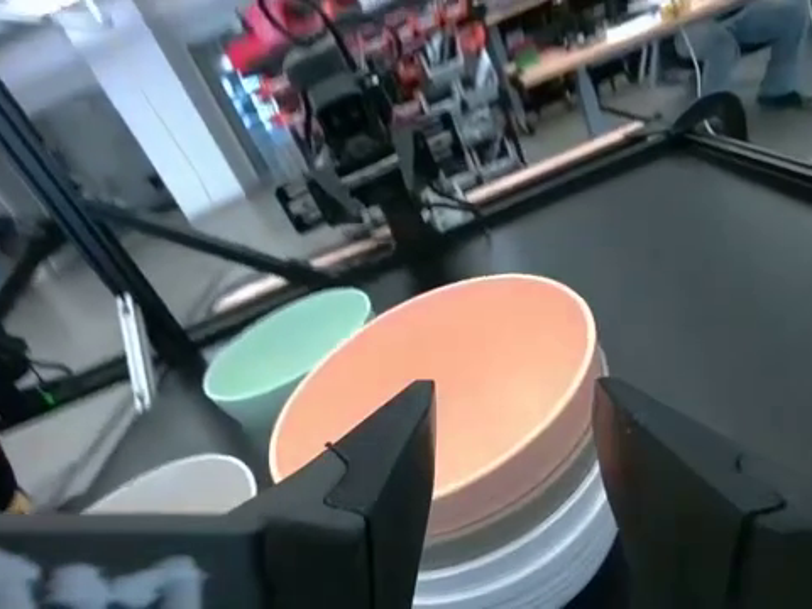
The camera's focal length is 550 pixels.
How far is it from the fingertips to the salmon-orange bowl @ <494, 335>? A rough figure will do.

Approximately 19 centimeters

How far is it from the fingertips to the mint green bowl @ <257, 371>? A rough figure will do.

Approximately 43 centimeters

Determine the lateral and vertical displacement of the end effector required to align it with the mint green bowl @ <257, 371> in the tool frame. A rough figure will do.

19 centimeters to the left; 17 centimeters down

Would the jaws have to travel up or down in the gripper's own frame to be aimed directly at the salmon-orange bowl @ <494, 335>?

Down

